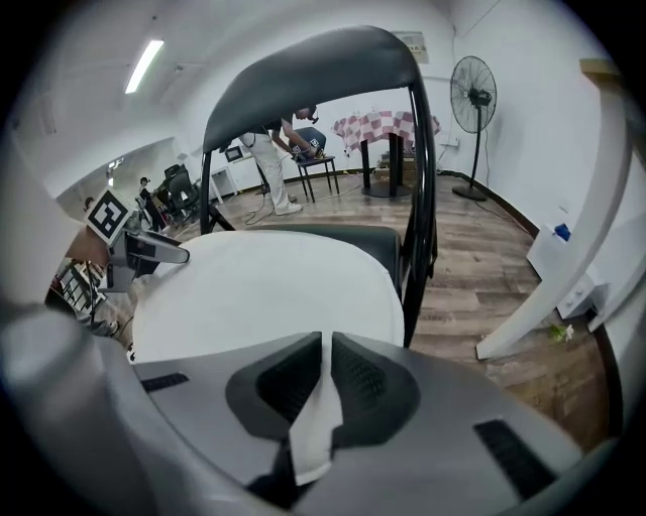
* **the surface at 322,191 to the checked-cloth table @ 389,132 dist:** 1.12 m.
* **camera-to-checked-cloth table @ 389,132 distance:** 0.82 m.
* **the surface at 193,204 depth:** 2.38 m.
